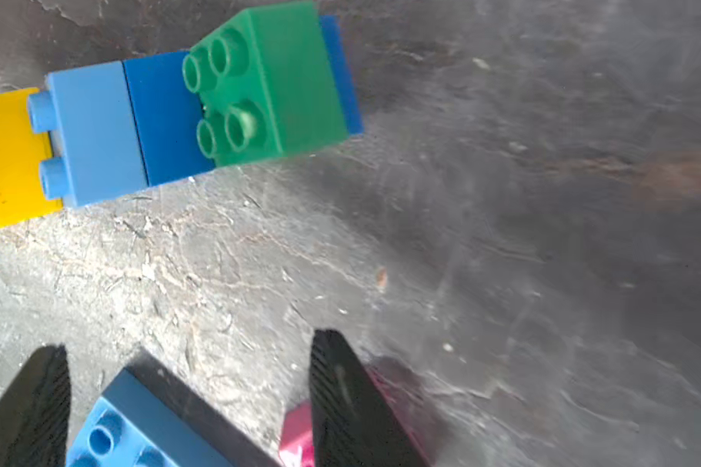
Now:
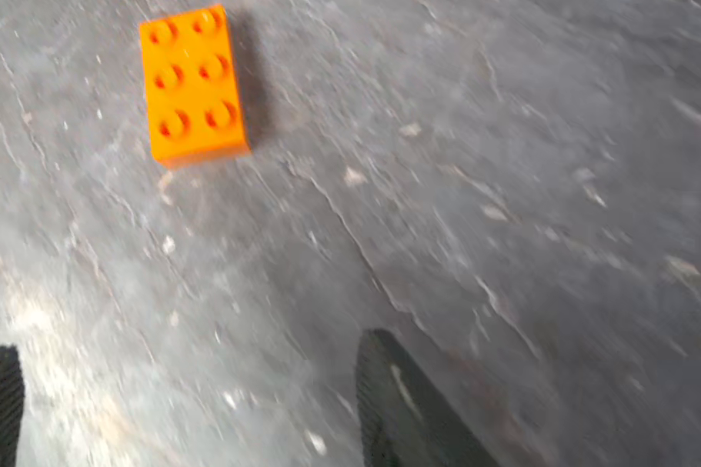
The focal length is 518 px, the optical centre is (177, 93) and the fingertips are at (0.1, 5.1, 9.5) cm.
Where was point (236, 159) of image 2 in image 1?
out of view
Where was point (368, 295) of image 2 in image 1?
[28, 9]
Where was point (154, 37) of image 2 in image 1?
out of view
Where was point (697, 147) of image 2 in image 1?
out of view
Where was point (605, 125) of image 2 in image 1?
out of view
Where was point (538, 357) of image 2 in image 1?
[140, 1]
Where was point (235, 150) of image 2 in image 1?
out of view
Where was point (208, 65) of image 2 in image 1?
out of view
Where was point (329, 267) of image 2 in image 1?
out of view
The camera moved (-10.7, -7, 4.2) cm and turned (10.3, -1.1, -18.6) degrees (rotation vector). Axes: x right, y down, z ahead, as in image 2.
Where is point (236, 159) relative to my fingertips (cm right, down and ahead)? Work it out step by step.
Match in image 1: out of view, so can't triangulate
Estimated depth ~ 18.7 cm
Right of the camera ~ 2.2 cm
Down from the camera ~ 2.2 cm
From the fingertips = (right, down, depth) - fingertips = (2.2, 2.2, 18.7) - (0.1, 5.1, 9.5) = (2.1, -2.9, 9.2) cm
Between the fingers? no
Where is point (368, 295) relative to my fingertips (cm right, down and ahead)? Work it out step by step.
Match in image 1: (28, 9)
Lens distortion: small
Corrected for the turn = (28, 9) rotated by (-10.3, 1.1, 18.6) degrees = (60, 61)
Parallax in x = 60 - 368 = -308 px
Pixels from centre = 60 - 177 = -117 px
Depth = (focal length * move right - pixels from centre * move ahead) / parallax = (518 * (-10.7) - (-117) * 4.2) / (-308) = (-5542.6 - (-491.4)) / (-308) = -5051.2 / (-308) = 16.4 cm
Right of the camera ~ 6.1 cm
Down from the camera ~ 6.0 cm
From the fingertips = (right, down, depth) - fingertips = (6.1, 6.0, 16.4) - (0.1, 5.1, 9.5) = (6.0, 0.9, 6.9) cm
Between the fingers? no
